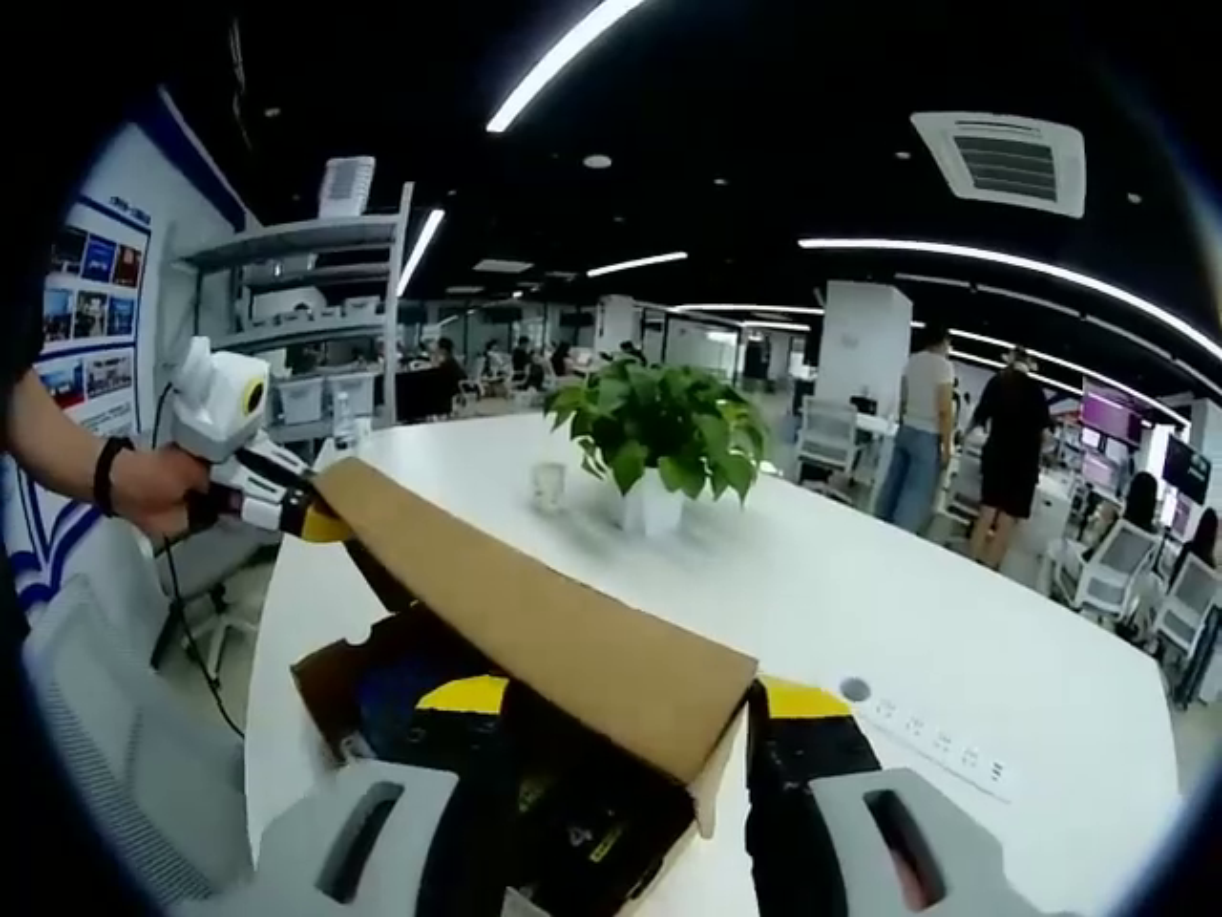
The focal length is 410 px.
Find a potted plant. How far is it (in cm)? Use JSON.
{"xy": [669, 430], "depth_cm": 59.3}
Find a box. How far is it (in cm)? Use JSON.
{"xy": [638, 686], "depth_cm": 10.0}
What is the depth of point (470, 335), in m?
5.624
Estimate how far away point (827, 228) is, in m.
3.132
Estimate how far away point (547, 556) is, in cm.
60.7
